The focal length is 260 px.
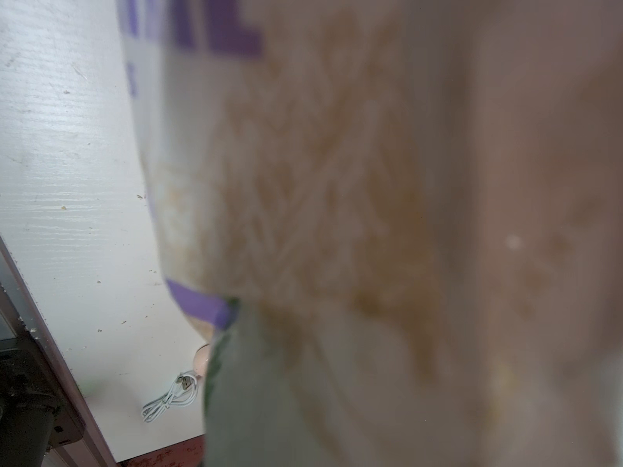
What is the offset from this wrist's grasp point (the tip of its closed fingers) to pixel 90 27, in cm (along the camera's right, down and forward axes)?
(-11.5, -14.9, 3.8)

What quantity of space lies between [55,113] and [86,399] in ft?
1.040

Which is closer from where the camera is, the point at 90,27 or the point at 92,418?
the point at 90,27

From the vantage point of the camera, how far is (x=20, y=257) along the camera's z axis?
0.622ft

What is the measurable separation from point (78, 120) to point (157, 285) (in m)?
0.144

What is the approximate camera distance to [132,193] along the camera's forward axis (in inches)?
7.48

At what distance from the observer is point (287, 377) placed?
6.9 cm

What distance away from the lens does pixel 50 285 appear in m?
0.210

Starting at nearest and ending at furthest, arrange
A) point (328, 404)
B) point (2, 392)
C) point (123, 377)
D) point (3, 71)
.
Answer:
1. point (328, 404)
2. point (3, 71)
3. point (2, 392)
4. point (123, 377)

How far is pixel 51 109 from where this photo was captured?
0.483ft

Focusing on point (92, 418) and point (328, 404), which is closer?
point (328, 404)

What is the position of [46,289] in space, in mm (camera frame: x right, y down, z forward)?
(-215, 43, 211)

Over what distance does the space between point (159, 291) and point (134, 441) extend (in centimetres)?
31.9

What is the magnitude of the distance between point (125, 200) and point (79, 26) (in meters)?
0.098

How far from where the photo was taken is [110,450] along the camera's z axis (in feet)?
1.312

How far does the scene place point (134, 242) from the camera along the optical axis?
0.214 metres

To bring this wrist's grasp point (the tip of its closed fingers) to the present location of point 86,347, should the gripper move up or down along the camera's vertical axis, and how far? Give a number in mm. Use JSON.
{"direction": "down", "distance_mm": 57}

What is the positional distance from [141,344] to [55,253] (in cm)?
13.5

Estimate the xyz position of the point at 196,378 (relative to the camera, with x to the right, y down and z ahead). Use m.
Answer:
(-0.156, 0.184, 0.357)

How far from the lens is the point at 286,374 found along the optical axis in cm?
6.9

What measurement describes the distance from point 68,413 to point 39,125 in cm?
30.4

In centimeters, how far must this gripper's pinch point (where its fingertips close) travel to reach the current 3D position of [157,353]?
28.8

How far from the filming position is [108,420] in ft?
1.146

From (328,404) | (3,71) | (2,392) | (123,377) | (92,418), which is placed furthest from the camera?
(92,418)

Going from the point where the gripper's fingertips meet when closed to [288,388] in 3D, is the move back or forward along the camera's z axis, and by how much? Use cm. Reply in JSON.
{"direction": "back", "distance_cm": 2.9}

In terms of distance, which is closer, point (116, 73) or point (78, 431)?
point (116, 73)

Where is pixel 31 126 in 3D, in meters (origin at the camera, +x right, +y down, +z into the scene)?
(-0.161, -0.057, 0.148)
